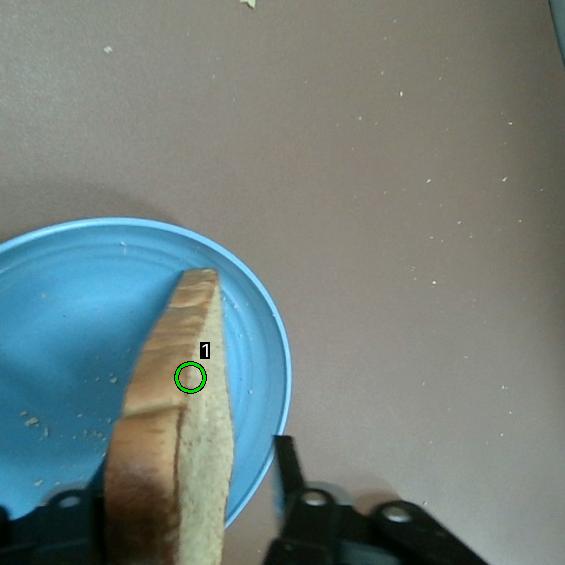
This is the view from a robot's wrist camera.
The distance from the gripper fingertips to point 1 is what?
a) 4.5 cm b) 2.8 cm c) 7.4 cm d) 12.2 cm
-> a
